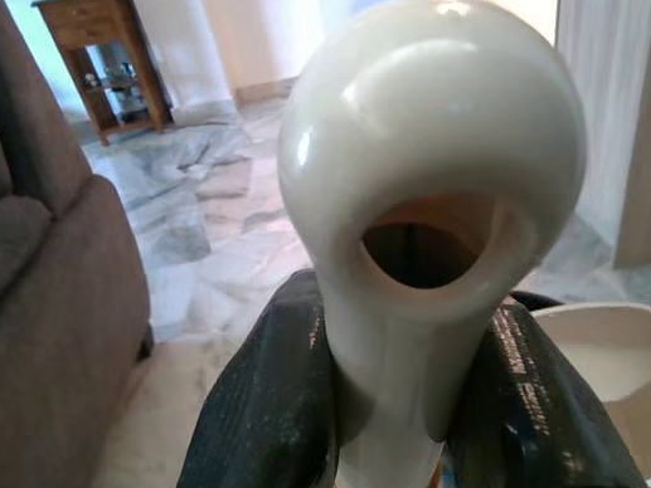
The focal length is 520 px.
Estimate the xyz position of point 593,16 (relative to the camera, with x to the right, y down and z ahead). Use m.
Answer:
(0.579, -0.491, 1.083)

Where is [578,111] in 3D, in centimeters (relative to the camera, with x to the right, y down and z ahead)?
(3.6, -1.9, 7.2)

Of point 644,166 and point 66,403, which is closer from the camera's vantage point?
point 66,403

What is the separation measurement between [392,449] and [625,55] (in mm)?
1156

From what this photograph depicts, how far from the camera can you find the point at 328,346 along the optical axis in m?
0.070

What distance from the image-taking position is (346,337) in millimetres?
64

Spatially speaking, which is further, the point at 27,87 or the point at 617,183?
the point at 617,183

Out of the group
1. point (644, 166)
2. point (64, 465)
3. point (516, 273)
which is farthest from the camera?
point (644, 166)

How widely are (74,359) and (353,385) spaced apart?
0.912 meters

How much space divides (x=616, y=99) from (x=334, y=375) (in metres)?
1.198

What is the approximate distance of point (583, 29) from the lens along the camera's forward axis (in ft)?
3.722

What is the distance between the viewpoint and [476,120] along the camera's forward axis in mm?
63

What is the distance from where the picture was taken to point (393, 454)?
82mm

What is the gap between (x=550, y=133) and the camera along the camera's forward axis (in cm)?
6.6

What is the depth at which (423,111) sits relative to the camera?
6.3cm

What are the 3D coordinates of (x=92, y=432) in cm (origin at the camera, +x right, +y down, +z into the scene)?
(-39.2, 31.8, 88.4)

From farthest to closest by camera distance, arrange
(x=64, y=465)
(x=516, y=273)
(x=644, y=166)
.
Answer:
(x=644, y=166) → (x=64, y=465) → (x=516, y=273)

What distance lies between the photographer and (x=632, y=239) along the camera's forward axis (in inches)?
44.54

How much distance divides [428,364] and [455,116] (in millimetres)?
31

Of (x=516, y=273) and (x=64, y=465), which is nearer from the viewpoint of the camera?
(x=516, y=273)

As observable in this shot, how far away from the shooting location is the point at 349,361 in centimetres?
6.6

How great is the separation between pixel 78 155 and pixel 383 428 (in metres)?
1.059

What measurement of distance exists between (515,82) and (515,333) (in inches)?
1.33
